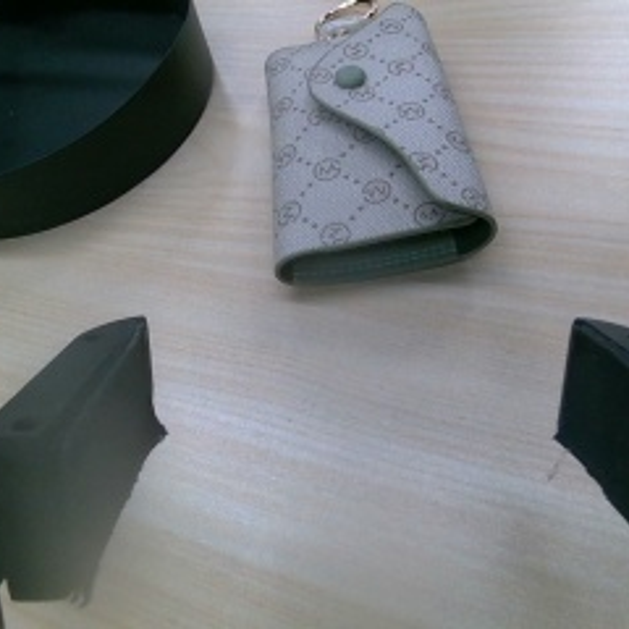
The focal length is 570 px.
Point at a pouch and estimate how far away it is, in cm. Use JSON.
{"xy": [381, 145], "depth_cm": 17.5}
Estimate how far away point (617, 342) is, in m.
0.086
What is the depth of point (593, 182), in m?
0.181
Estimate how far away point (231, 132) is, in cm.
22.7
